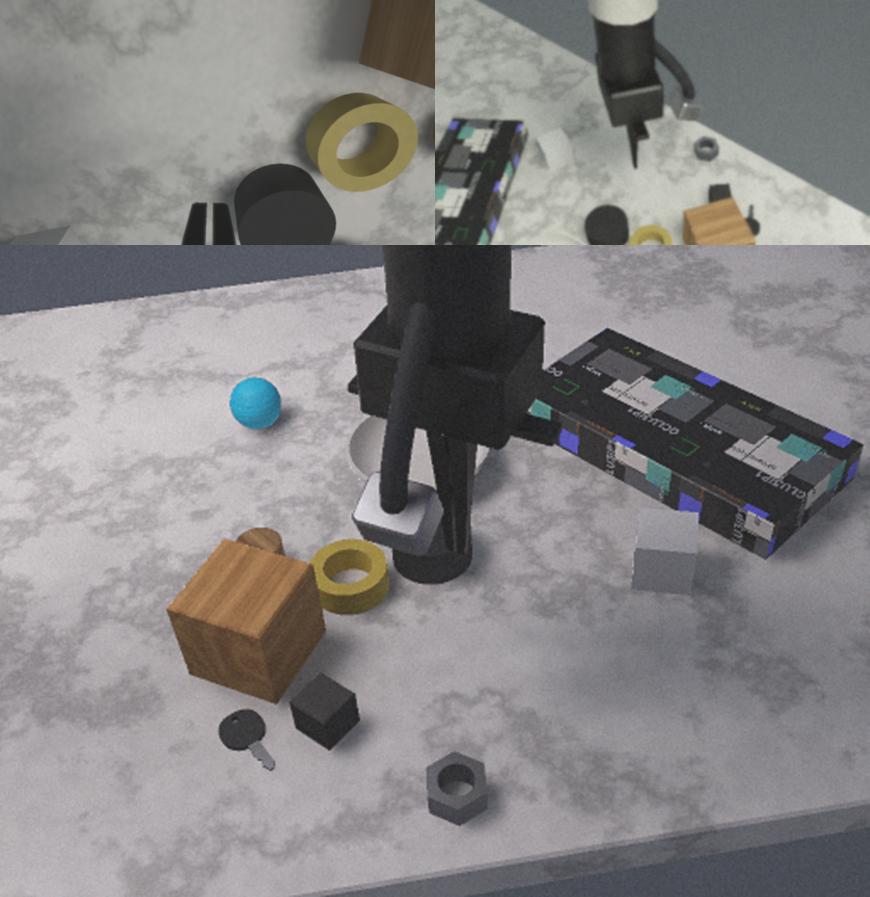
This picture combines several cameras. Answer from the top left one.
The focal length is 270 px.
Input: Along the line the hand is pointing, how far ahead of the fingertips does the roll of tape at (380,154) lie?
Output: About 5.9 centimeters.
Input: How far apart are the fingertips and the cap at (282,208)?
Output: About 6.5 centimeters.
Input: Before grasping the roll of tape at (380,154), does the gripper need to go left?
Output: Nope.
